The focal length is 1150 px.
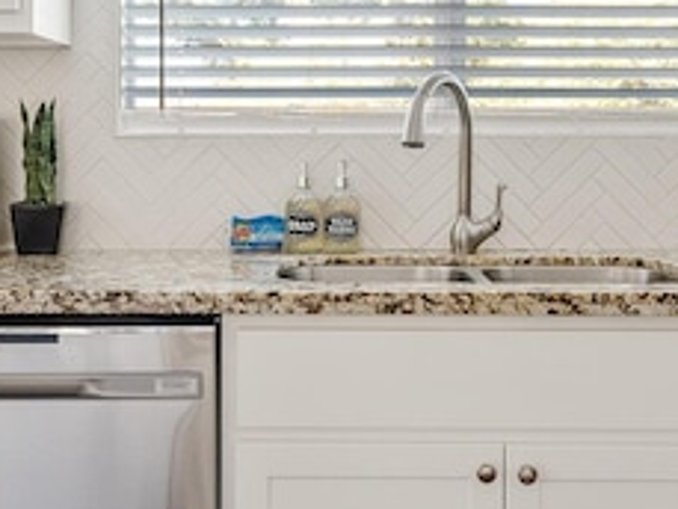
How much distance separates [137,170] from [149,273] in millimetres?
505

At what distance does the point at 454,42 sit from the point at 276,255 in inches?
24.1

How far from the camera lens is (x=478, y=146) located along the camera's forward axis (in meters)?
2.48

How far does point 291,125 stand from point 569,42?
2.10 ft

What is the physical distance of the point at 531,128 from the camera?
248 centimetres

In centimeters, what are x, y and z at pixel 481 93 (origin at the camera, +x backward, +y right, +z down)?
(-250, 31, -36)

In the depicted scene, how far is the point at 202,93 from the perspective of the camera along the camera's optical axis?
99.1 inches

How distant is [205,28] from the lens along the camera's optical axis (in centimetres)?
251

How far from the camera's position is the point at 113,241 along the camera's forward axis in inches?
99.2

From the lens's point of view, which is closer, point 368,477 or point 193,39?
point 368,477

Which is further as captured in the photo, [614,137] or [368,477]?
[614,137]

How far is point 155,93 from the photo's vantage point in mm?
2517

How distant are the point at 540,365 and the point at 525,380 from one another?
0.03 metres

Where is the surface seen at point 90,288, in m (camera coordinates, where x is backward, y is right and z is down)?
(-1.87, -0.40, 0.05)

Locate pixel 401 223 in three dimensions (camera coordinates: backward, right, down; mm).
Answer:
(-2508, 137, -70)

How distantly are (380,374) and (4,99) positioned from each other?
1149 millimetres

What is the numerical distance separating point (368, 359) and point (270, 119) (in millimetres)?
829

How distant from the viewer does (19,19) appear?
85.5 inches

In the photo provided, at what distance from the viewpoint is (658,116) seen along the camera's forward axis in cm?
249

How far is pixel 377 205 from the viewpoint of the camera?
2.50 m

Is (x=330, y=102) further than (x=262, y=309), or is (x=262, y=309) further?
(x=330, y=102)
